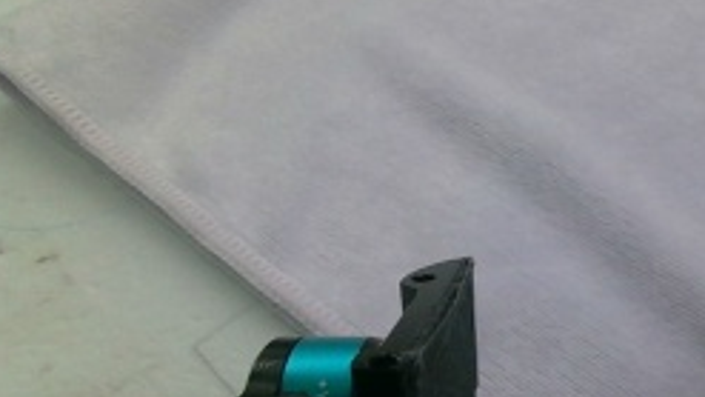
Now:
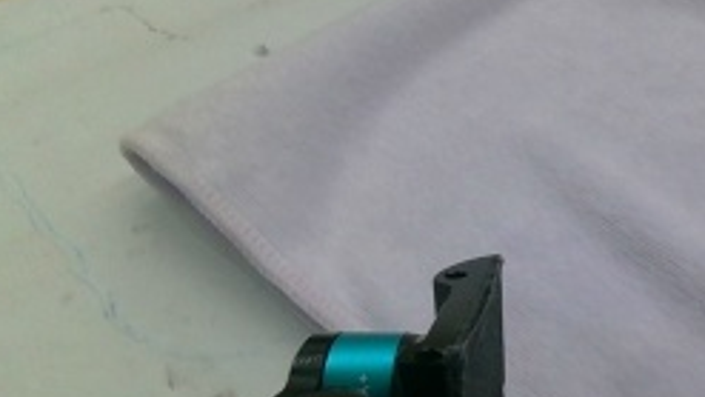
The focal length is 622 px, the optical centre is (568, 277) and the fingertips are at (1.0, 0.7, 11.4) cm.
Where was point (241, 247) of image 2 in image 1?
[82, 138]
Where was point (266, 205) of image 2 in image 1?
[95, 91]
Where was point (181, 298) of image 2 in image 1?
[19, 182]
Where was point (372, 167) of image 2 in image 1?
[214, 65]
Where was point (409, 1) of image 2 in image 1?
out of view
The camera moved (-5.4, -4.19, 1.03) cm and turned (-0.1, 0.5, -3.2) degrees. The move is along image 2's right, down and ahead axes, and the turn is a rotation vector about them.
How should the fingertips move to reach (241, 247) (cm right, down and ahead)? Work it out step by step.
In image 1: (82, 138)
Lens distortion: small
Corrected for the turn = (82, 138) rotated by (0.1, -0.5, 3.2) degrees = (82, 109)
Parallax in x = 82 - 241 = -159 px
Pixels from centre = 82 - 568 = -486 px
Depth = (focal length * move right - pixels from centre * move ahead) / parallax = (622 * (-5.4) - (-486) * 1.03) / (-159) = (-3358.8 - (-500.58)) / (-159) = -2858.22 / (-159) = 18.0 cm
Right of the camera = (x - centre x) * depth / focal length = (241 - 568) * 18.0 / 622 = -9.5 cm
Down from the camera = (y - centre y) * depth / focal length = (247 - 277) * 18.0 / 622 = -0.9 cm
Offset = (right, down, depth) - fingertips = (-9.5, -0.9, 18.0) - (1.0, 0.7, 11.4) = (-10.5, -1.6, 6.6) cm
Between the fingers? no
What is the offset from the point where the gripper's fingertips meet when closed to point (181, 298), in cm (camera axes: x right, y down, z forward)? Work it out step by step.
In image 1: (19, 182)
Lens distortion: small
Corrected for the turn = (19, 182) rotated by (0.1, -0.5, 3.2) degrees = (15, 149)
Parallax in x = 15 - 181 = -166 px
Pixels from centre = 15 - 568 = -553 px
Depth = (focal length * move right - pixels from centre * move ahead) / parallax = (622 * (-5.4) - (-553) * 1.03) / (-166) = (-3358.8 - (-569.59)) / (-166) = -2789.21 / (-166) = 16.8 cm
Right of the camera ≈ -10.6 cm
Down from the camera ≈ 0.6 cm
Offset = (right, down, depth) - fingertips = (-10.6, 0.6, 16.8) - (1.0, 0.7, 11.4) = (-11.6, -0.1, 5.4) cm
Between the fingers? no
